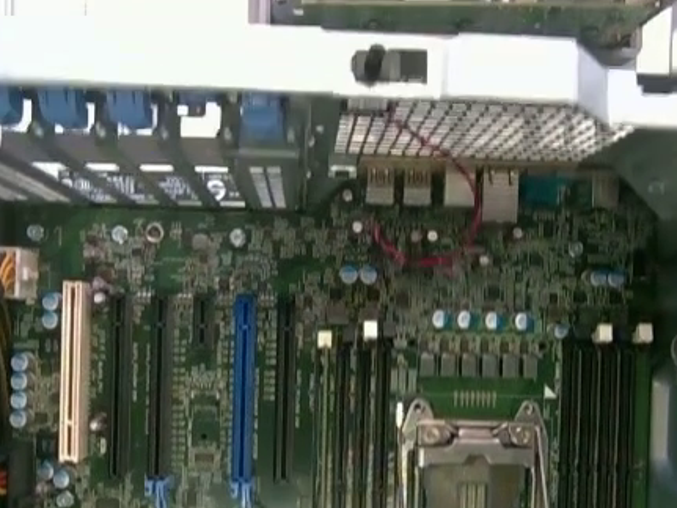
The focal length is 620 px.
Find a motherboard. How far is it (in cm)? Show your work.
Location: (245, 384)
Endpoints: (15, 439), (647, 382)
Size in pixels = √((647 − 15)² + (439 − 382)²) = 635 px
True size ≈ 32.4 cm
Distance from the camera = focal length × true size / size in pixels = 620 × 32.4 / 635 = 31.6 cm
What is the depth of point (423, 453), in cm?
30.8
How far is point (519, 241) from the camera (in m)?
0.318
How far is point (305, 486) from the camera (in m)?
0.315
